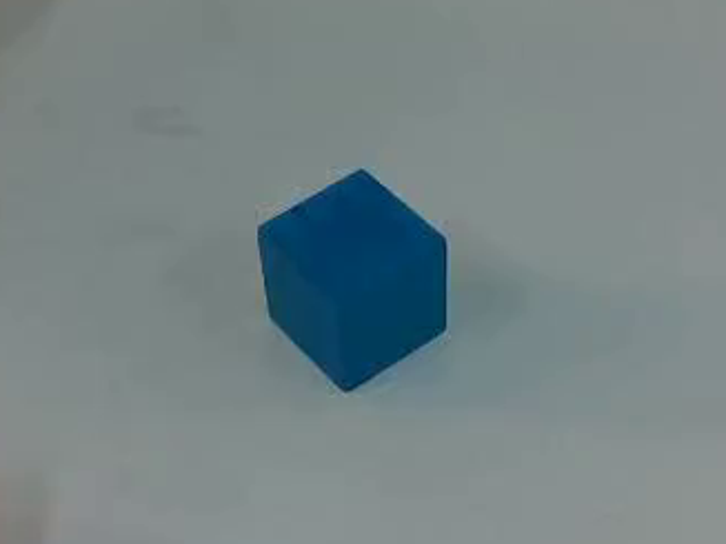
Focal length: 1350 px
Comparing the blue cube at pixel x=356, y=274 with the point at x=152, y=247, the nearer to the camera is the blue cube at pixel x=356, y=274.
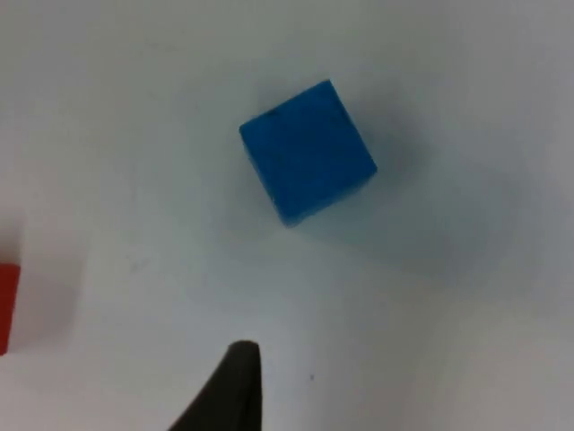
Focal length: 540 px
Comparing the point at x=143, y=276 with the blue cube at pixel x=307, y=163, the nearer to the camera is the blue cube at pixel x=307, y=163.
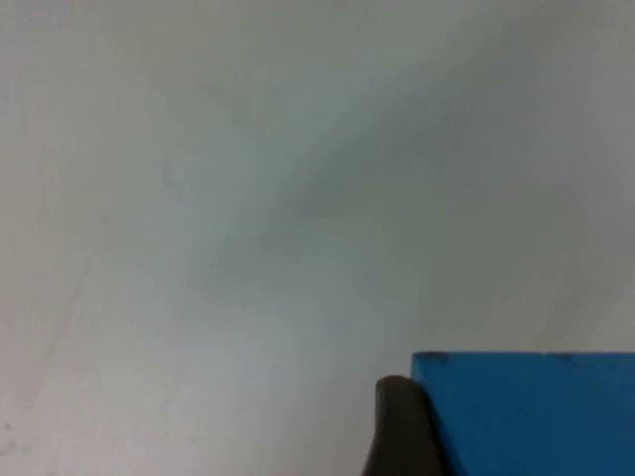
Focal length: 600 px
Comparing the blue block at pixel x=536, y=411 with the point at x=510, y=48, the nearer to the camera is the blue block at pixel x=536, y=411.
